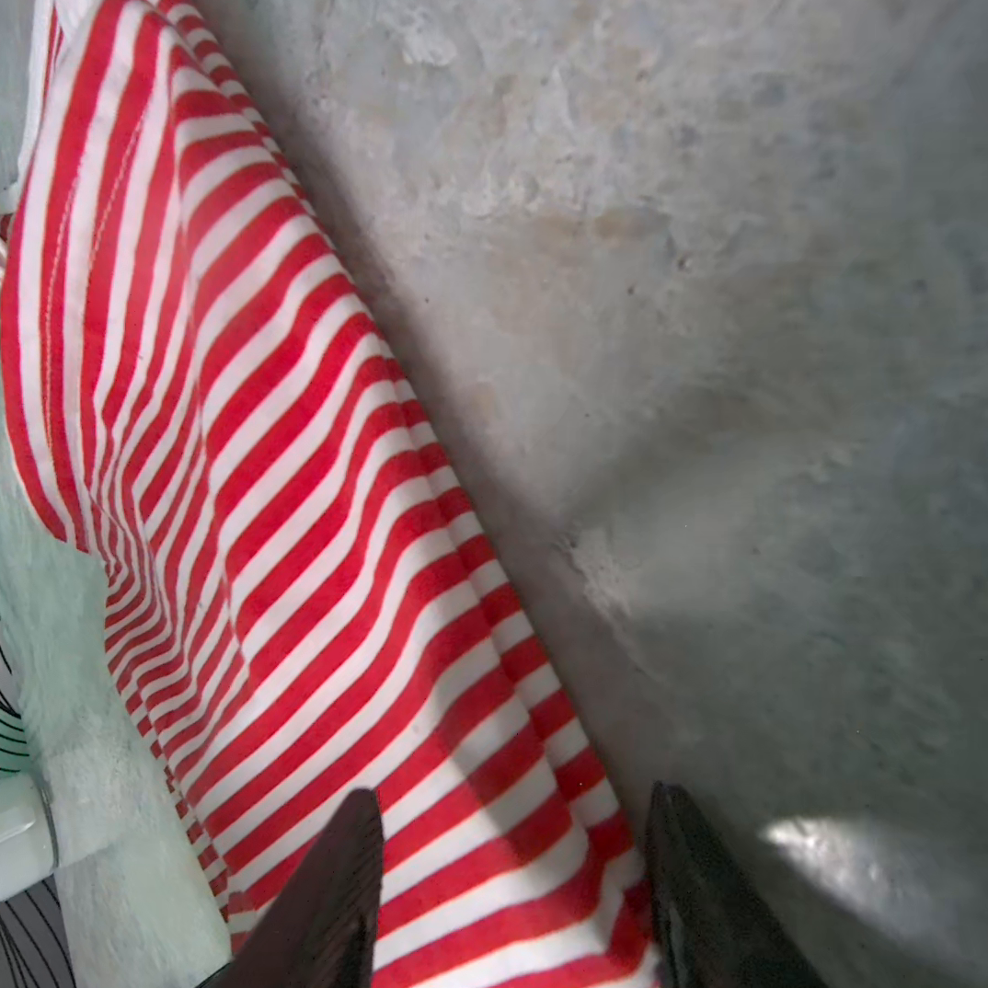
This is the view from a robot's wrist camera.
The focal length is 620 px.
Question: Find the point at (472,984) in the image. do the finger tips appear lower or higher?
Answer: In the image, the finger tips appear higher than the point at (472,984).

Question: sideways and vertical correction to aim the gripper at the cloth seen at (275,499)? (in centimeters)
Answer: About 4.7 cm to the left and 2.4 cm up.

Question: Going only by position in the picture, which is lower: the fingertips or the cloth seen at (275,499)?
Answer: In the picture, the fingertips appear lower than the cloth seen at (275,499).

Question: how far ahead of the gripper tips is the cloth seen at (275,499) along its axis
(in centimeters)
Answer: The cloth seen at (275,499) is 5.2 cm ahead.

